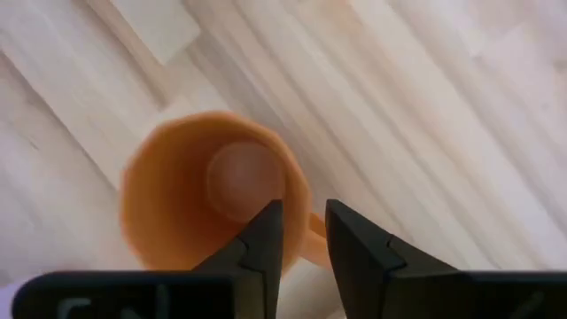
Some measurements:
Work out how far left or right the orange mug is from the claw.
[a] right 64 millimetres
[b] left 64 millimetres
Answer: b
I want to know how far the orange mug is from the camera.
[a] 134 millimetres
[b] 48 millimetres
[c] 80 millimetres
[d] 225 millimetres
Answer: d
